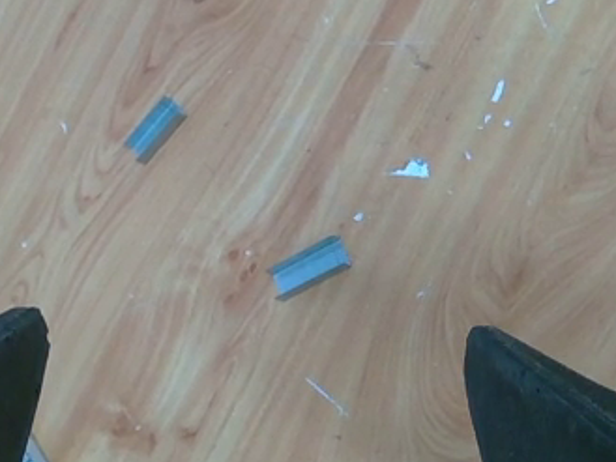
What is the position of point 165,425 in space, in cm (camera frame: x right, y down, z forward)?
(-6.2, 8.5, 31.3)

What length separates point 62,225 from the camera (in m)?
0.362

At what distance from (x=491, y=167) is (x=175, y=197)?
0.467 ft

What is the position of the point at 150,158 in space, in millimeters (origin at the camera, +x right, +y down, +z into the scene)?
(-75, -35, 344)

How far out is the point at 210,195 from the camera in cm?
32.7

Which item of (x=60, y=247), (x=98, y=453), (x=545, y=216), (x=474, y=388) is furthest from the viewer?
(x=60, y=247)

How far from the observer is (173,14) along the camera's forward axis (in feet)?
1.174

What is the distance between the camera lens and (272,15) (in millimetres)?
332

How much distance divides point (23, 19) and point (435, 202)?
0.267 meters

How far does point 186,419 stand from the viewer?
30.9 centimetres

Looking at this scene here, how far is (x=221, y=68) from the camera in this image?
13.29 inches

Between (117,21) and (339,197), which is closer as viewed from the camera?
(339,197)

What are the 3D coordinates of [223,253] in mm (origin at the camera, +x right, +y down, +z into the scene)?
(-37, 10, 318)

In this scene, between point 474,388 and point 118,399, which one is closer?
point 474,388

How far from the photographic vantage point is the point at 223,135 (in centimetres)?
33.0

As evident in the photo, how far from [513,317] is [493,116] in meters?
0.075

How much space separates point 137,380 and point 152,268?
5.1cm

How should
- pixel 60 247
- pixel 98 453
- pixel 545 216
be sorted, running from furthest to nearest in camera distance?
pixel 60 247
pixel 98 453
pixel 545 216

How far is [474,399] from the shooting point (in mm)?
144

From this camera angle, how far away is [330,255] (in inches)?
11.57

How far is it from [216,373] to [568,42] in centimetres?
18.8

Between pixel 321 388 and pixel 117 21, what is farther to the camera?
pixel 117 21

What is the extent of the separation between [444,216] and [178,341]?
12.7 centimetres
